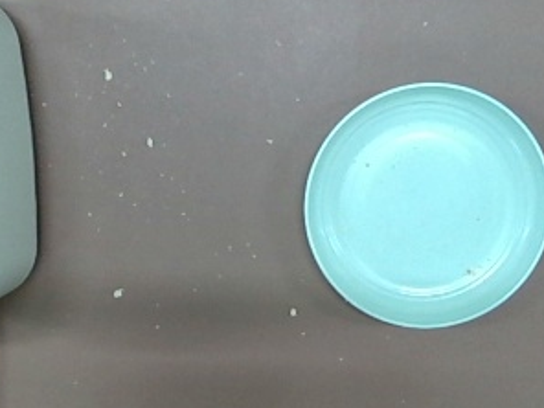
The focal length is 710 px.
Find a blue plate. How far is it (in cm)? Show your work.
Position in the image: (429, 193)
Edges: (429, 83), (429, 326)
Size in the image = 326 − 83 = 243 px
True size ≈ 19.8 cm
Depth = focal length × true size / size in the image = 710 × 19.8 / 243 = 57.9 cm
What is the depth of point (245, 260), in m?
0.607
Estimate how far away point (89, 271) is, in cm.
61.4
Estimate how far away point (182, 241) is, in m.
0.607
